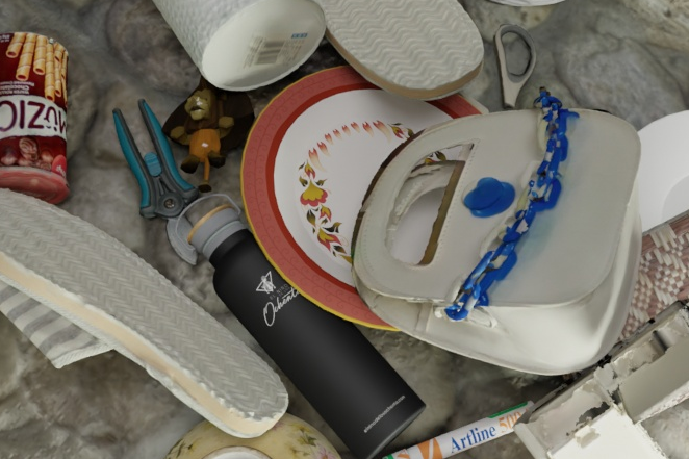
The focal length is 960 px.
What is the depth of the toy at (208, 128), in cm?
74.6
